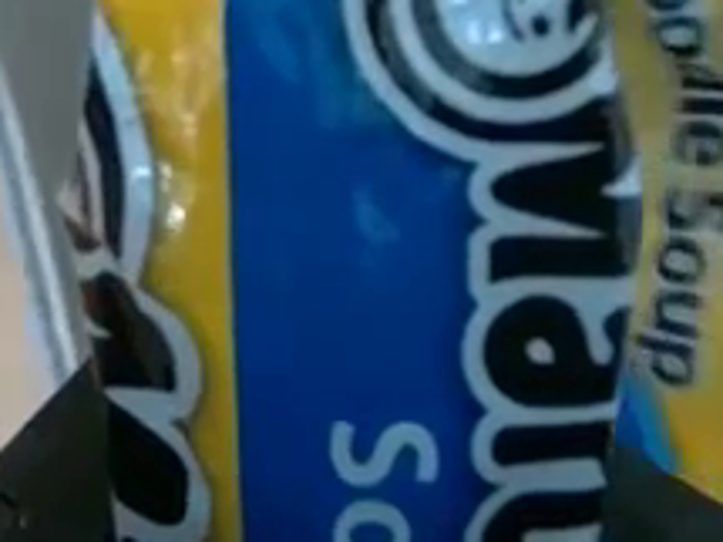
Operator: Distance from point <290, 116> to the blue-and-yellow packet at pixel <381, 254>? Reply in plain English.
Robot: roughly 0.9cm
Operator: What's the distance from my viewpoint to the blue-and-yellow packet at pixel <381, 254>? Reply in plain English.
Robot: I'd estimate 5.9cm.
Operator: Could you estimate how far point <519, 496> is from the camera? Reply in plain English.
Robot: Its depth is about 6.2cm.
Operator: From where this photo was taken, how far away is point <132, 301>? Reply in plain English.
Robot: That's 6.0cm.
